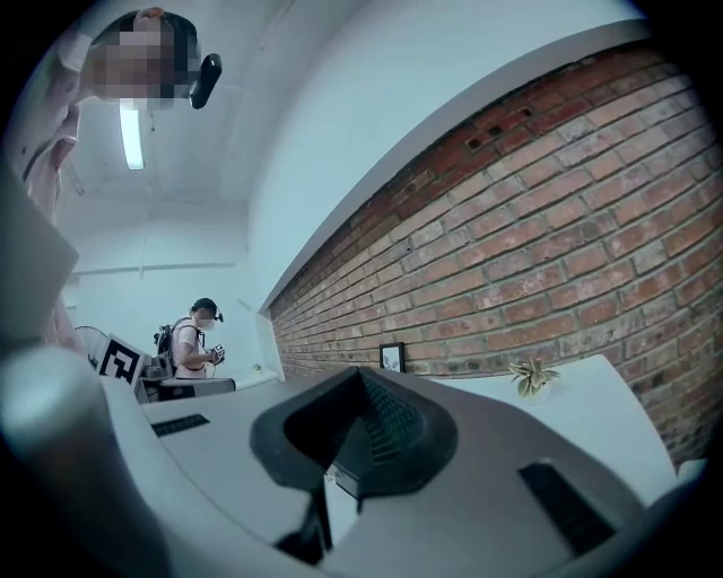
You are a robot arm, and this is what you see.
Please identify which of point (x=272, y=201) and point (x=219, y=242) is nearest the camera.
Point (x=272, y=201)
Next, the distance between point (x=393, y=287) and point (x=292, y=371). I need it in cm. No need to be exact.
152 cm
Depth estimate for point (x=393, y=287), please. I need it in cm. No need to be exact.
61 cm
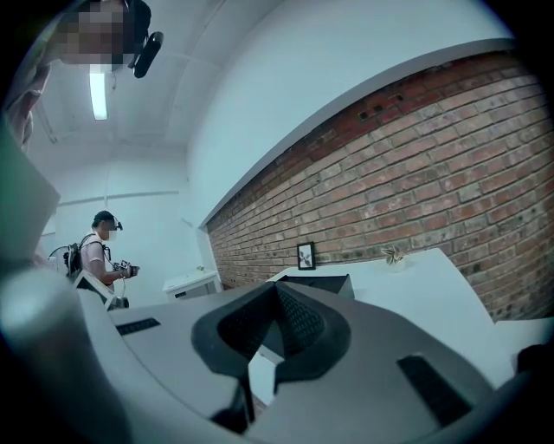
Please identify which of point (x=338, y=174) and point (x=275, y=198) is nearest the camera.
Point (x=338, y=174)
Next, the distance between point (x=345, y=107) and point (x=320, y=257). I need it in cm. No need to be exact.
77 cm
Depth estimate for point (x=206, y=110), please. I need it in cm. No need to be exact.
133 cm
